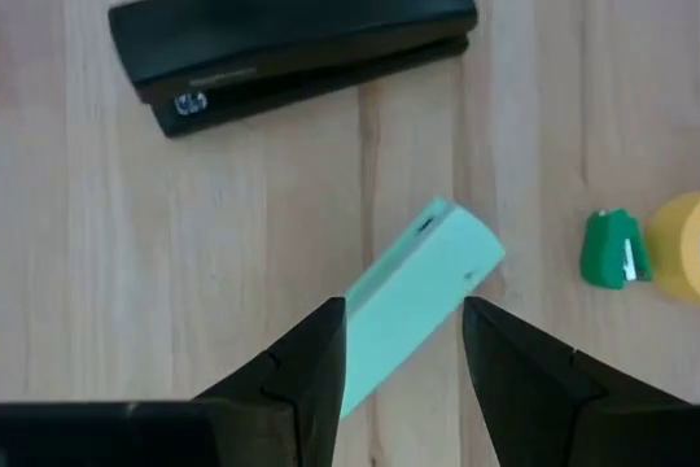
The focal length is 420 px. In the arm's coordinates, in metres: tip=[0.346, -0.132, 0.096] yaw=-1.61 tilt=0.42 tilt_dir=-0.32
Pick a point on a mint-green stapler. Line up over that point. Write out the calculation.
Mint-green stapler: at (419, 292)
Spot straight below the gripper: (373, 294)
Offset right in the image ~ 0.017 m
Offset up in the image ~ 0.002 m
Image right, in the arm's axes = (cos(yaw), sin(yaw)) = (cos(-1.61), sin(-1.61)) = (-0.039, -0.999)
Image up, in the arm's axes = (-sin(yaw), cos(yaw)) = (0.999, -0.039)
Move = offset right * image right + offset up * image up = 0.017 * (-0.039, -0.999) + 0.002 * (0.999, -0.039) = (0.001, -0.017) m
Goal = tip + move = (0.346, -0.132) + (0.001, -0.017) = (0.347, -0.149) m
Length of the move = sqrt(0.001**2 + (-0.017)**2) = 0.017 m
Already lined up (within 0.02 m)? 0.017 < 0.02, so yes
